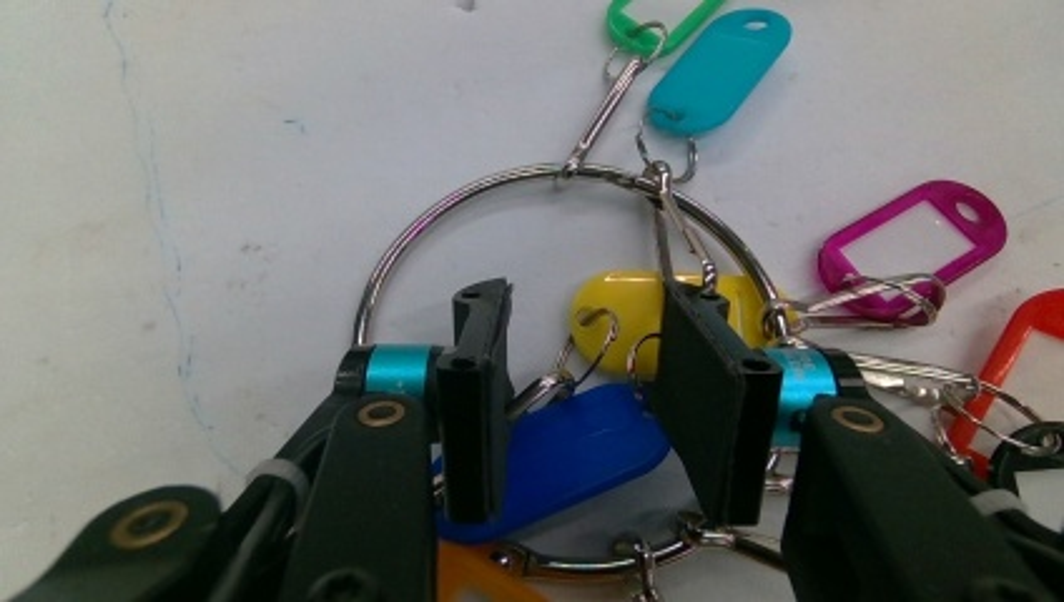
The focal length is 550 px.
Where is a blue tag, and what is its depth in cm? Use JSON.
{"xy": [588, 445], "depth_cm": 8.9}
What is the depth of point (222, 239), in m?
0.13
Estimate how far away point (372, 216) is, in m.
0.13
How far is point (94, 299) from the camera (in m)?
0.12
